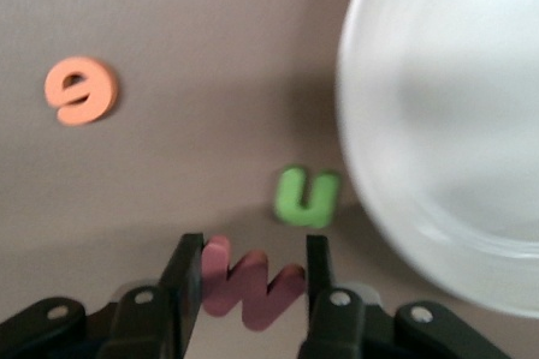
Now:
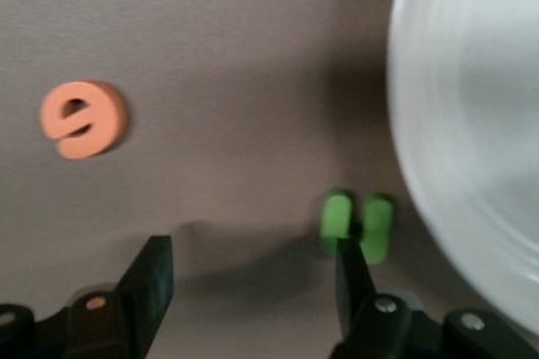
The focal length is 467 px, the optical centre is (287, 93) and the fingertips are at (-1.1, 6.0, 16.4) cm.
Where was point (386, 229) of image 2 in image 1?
[331, 200]
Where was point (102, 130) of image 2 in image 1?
[97, 101]
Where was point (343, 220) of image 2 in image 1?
[296, 191]
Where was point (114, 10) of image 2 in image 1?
out of view
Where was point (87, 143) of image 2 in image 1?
[83, 112]
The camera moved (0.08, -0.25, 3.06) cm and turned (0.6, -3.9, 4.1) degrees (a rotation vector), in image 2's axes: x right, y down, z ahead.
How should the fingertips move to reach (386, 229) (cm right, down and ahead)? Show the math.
In image 1: (331, 200)
Lens distortion: small
Corrected for the turn = (331, 200) rotated by (-0.6, 3.9, -4.1) degrees = (371, 202)
Disparity in y = 202 - 229 = -27 px
Pixels from centre = 202 - 93 = 109 px
Depth = (focal length * move down - pixels from centre * move ahead) / disparity = (467 * (-0.25) - 109 * 3.06) / (-27) = (-116.75 - 333.54) / (-27) = -450.29 / (-27) = 16.7 cm
Right of the camera = (x - centre x) * depth / focal length = (386 - 287) * 16.7 / 467 = 3.5 cm
Down from the camera = (y - centre y) * depth / focal length = (229 - 93) * 16.7 / 467 = 4.9 cm
From the fingertips = (right, down, depth) - fingertips = (3.5, 4.9, 16.7) - (-1.1, 6.0, 16.4) = (4.6, -1.1, 0.3) cm
Between the fingers? maybe
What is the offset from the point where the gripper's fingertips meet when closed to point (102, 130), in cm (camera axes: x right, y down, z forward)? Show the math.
In image 1: (97, 101)
Lens distortion: small
Corrected for the turn = (97, 101) rotated by (-0.6, 3.9, -4.1) degrees = (134, 118)
Disparity in x = 134 - 102 = 32 px
Pixels from centre = 134 - 287 = -153 px
Depth = (focal length * move right - pixels from centre * move ahead) / disparity = (467 * 0.08 - (-153) * 3.06) / 32 = (37.36 - (-468.18)) / 32 = 505.54 / 32 = 15.8 cm
Right of the camera = (x - centre x) * depth / focal length = (102 - 287) * 15.8 / 467 = -6.3 cm
Down from the camera = (y - centre y) * depth / focal length = (130 - 93) * 15.8 / 467 = 1.3 cm
From the fingertips = (right, down, depth) - fingertips = (-6.3, 1.3, 15.8) - (-1.1, 6.0, 16.4) = (-5.2, -4.7, -0.6) cm
Between the fingers? no
